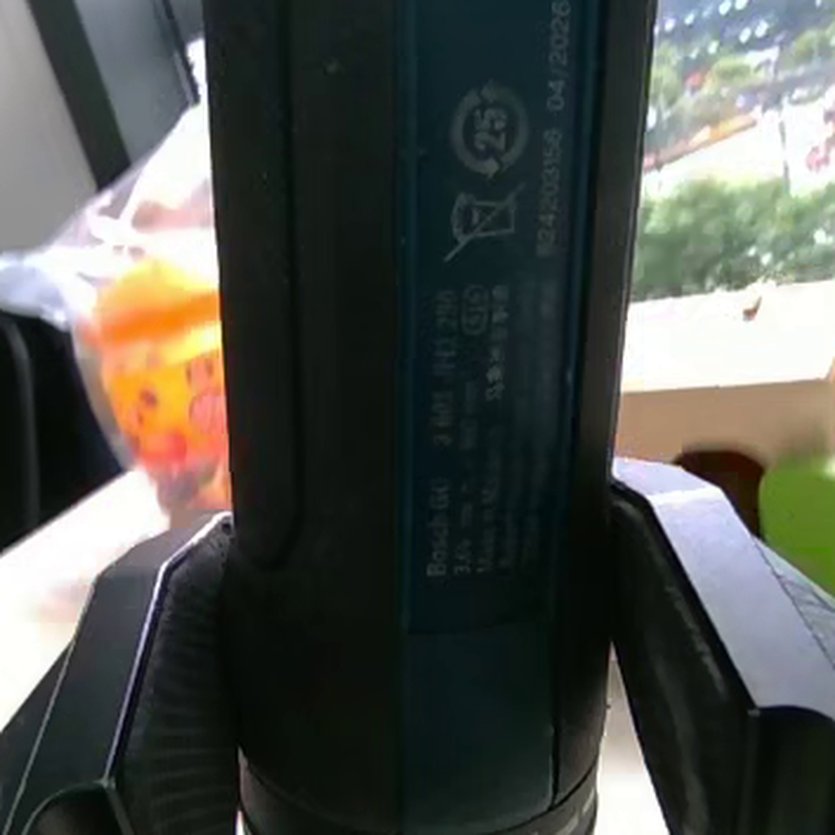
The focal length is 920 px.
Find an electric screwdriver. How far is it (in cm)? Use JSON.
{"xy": [428, 107], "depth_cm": 6.2}
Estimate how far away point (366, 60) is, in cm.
6.1
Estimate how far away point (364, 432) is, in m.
0.069
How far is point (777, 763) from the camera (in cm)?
6.0
